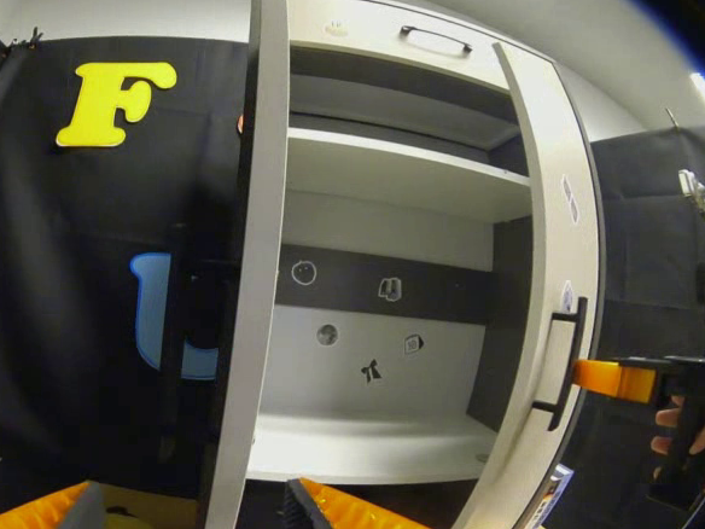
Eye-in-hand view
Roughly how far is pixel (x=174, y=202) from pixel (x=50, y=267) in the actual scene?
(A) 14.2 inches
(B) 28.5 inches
A
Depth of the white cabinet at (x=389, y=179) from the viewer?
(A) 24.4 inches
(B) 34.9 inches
A
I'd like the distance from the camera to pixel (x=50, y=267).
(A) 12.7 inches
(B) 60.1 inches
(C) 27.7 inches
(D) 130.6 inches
C
